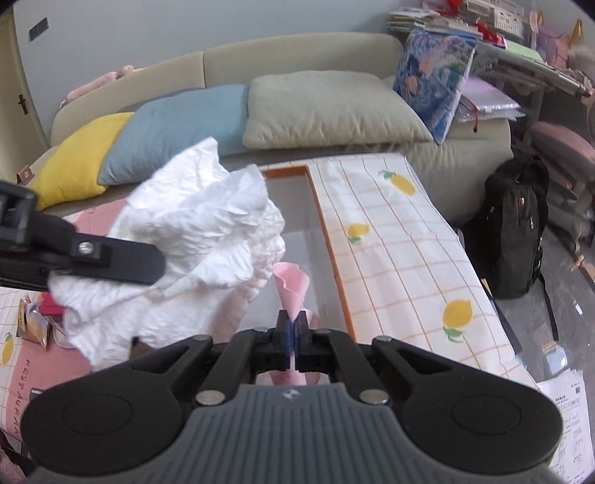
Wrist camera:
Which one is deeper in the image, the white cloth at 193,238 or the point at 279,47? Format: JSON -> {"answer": "point at 279,47"}
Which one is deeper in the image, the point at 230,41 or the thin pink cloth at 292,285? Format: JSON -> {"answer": "point at 230,41"}
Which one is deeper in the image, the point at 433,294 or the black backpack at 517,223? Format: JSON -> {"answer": "black backpack at 517,223"}
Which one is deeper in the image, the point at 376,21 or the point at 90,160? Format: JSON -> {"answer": "point at 376,21"}
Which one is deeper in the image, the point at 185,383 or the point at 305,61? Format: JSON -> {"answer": "point at 305,61"}
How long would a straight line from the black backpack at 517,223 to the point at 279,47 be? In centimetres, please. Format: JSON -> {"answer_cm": 116.4}
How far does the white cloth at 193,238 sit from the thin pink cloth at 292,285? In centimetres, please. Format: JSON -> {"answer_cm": 5.7}
